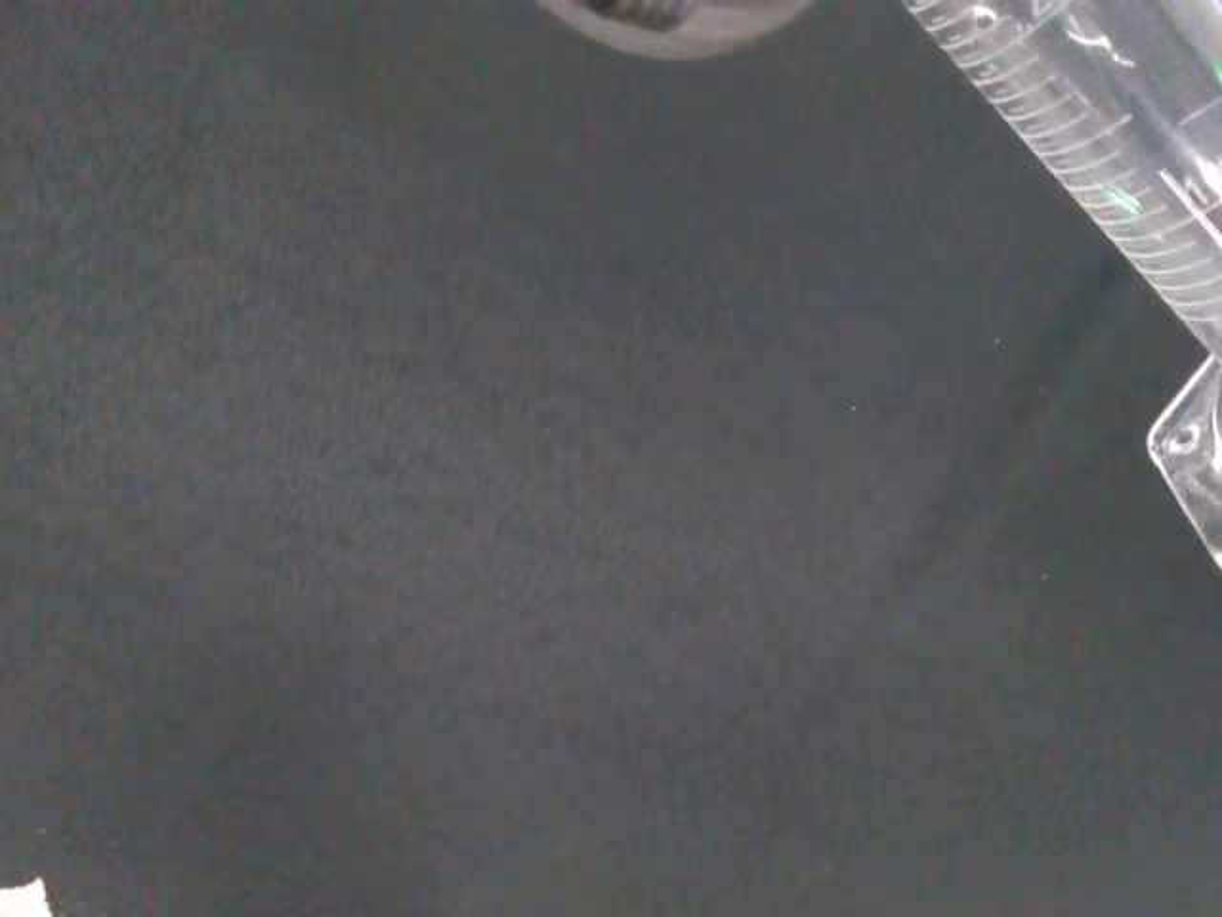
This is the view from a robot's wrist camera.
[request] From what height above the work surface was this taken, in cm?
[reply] 29.9
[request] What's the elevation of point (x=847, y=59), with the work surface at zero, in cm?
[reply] 0.0
